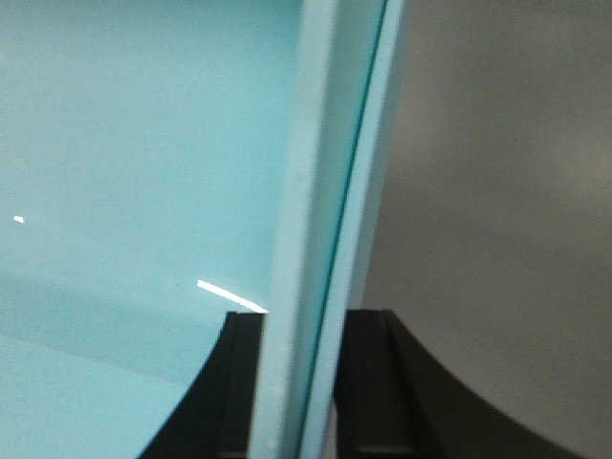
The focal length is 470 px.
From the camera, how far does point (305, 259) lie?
84 millimetres

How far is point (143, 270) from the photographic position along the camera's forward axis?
0.206 meters

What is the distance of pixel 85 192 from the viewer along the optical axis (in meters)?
0.205

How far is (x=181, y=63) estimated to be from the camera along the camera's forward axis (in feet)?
0.613

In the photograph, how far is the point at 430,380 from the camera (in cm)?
8.2

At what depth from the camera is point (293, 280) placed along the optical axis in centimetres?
8.1

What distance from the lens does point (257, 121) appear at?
187mm

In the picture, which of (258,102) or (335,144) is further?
(258,102)

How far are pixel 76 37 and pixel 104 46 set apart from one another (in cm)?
1.4

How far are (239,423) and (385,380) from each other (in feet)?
0.094

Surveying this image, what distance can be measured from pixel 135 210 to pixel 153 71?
58 mm

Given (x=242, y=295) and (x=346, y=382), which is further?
(x=242, y=295)

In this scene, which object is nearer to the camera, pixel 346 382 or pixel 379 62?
pixel 346 382

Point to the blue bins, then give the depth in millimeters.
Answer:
(143, 143), 196 millimeters

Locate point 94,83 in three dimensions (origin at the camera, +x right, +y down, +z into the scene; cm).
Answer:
(-8.7, -5.4, 19.7)

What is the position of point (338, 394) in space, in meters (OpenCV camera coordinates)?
(0.006, 0.034, 0.090)

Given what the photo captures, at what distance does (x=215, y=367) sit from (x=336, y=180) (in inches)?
1.77

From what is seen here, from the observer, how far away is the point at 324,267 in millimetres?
99
